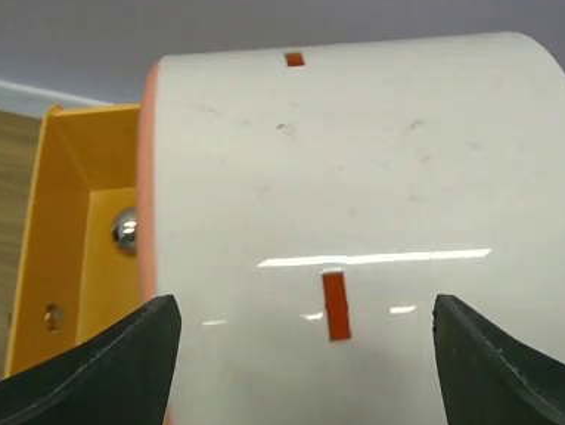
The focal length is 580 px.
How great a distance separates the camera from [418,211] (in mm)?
190

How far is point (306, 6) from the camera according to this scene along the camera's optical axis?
41.4 centimetres

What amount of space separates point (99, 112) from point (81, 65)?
0.775 ft

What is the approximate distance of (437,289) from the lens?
7.16 inches

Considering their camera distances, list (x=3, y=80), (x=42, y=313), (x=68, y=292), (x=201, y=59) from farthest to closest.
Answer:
1. (x=3, y=80)
2. (x=68, y=292)
3. (x=42, y=313)
4. (x=201, y=59)

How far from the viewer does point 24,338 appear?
284 millimetres

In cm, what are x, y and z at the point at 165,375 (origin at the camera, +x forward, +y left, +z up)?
(14.0, 2.8, -3.9)

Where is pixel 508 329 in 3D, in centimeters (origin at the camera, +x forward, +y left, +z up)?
(18.1, -7.3, -3.8)

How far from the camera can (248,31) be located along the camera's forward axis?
448 mm

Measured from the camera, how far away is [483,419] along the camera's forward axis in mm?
99

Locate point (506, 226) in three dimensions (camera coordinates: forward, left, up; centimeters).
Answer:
(18.6, -7.4, -0.5)

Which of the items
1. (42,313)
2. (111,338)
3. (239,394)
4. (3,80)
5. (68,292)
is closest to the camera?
(111,338)

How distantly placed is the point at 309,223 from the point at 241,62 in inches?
3.61

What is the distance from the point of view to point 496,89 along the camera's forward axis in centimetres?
22.3

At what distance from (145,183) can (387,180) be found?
0.083 meters

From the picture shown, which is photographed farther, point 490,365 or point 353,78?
point 353,78

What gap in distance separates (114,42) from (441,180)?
0.389 metres

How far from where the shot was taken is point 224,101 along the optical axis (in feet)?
0.728

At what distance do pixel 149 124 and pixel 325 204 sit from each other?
0.074 m

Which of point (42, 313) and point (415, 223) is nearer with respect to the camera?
point (415, 223)

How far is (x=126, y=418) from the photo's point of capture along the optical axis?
112 mm

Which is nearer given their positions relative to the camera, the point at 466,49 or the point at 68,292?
the point at 466,49

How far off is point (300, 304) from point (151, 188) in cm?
6.6
